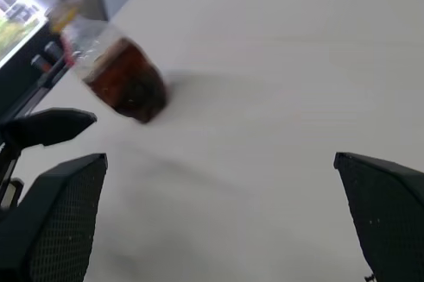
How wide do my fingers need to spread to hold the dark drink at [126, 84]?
Close to 64 millimetres.

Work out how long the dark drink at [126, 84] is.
I'd guess 151 millimetres.

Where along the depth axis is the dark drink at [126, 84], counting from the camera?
About 361 millimetres from the camera.

